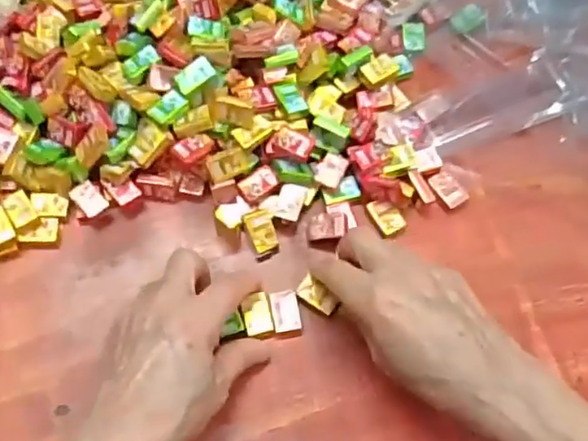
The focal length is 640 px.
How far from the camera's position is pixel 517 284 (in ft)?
1.377

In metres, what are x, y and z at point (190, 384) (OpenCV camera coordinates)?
(-0.053, 0.083, 0.322)

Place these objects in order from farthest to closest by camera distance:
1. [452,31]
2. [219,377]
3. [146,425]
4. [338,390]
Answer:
[452,31]
[338,390]
[219,377]
[146,425]

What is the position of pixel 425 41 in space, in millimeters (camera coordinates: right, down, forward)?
(99, -134, 491)

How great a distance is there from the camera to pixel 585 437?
312 mm

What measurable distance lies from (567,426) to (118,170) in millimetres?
296

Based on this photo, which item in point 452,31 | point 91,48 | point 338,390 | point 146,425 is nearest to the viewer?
point 146,425

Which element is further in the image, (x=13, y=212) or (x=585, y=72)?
(x=585, y=72)

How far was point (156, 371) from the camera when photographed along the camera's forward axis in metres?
0.323

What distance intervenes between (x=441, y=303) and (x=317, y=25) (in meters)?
0.231

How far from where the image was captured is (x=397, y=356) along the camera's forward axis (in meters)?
0.331

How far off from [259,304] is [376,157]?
0.124 metres

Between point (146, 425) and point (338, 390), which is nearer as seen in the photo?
point (146, 425)

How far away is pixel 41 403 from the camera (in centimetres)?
37.3

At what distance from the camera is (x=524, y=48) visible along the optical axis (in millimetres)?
483

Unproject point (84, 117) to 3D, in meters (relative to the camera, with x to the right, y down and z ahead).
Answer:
(-0.138, -0.068, 0.417)

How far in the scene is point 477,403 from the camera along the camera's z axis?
0.319m

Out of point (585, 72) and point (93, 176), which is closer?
point (93, 176)

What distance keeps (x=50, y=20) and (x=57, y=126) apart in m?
0.093

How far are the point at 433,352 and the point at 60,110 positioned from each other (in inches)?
11.23

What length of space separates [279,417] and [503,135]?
0.251 meters

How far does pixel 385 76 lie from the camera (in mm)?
456

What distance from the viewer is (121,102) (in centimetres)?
42.5
